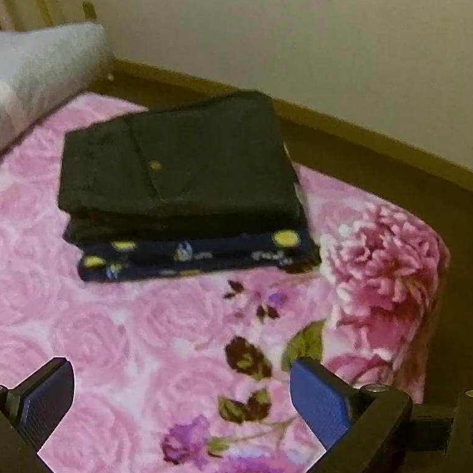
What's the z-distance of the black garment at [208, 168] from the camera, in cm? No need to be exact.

57 centimetres

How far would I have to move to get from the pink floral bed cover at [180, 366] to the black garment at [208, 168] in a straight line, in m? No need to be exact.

0.25 metres

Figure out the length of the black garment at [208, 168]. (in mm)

296 millimetres

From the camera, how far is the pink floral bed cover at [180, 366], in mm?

514 millimetres

